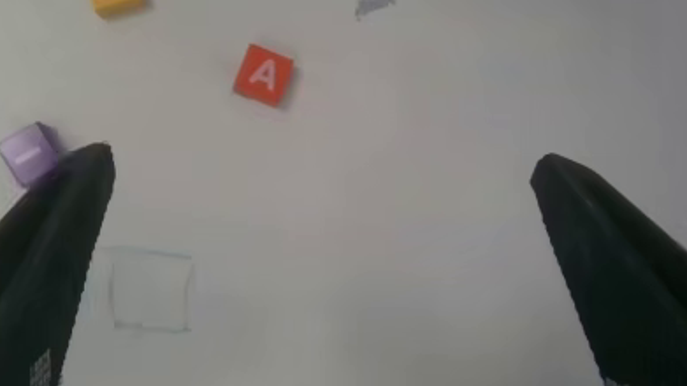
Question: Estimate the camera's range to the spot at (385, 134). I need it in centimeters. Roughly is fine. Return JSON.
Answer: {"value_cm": 38}

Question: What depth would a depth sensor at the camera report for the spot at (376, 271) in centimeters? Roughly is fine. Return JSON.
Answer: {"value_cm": 38}

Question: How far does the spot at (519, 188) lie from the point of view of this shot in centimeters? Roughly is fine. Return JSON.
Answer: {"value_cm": 40}

